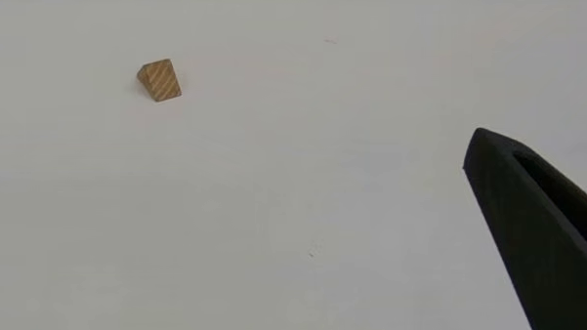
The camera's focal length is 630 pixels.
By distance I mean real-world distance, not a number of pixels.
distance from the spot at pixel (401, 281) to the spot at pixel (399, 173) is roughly 0.103 m
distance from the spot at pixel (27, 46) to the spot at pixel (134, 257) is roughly 0.295 m
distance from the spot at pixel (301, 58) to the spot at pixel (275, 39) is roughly 0.039 m
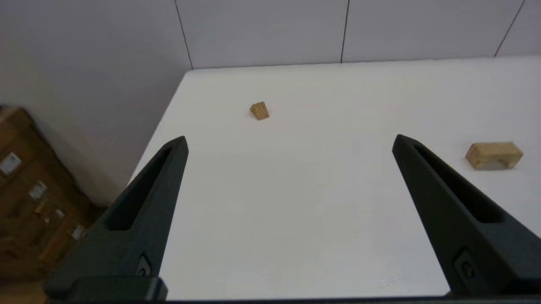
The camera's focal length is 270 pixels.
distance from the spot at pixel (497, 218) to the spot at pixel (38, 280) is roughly 1.518 m
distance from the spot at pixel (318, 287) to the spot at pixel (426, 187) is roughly 0.252 m
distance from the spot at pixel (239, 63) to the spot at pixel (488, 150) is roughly 0.570 m
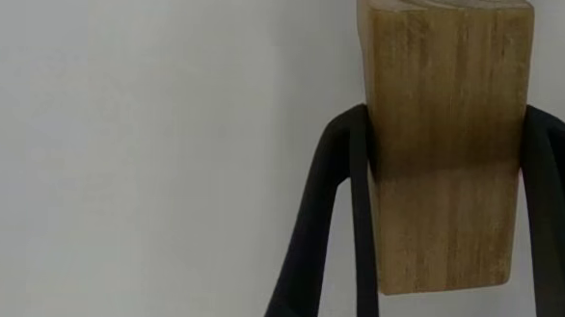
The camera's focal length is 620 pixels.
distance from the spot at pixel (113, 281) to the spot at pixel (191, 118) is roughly 0.057 m
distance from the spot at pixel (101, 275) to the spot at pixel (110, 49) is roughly 0.067 m
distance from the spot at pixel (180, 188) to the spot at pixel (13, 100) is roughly 0.047 m
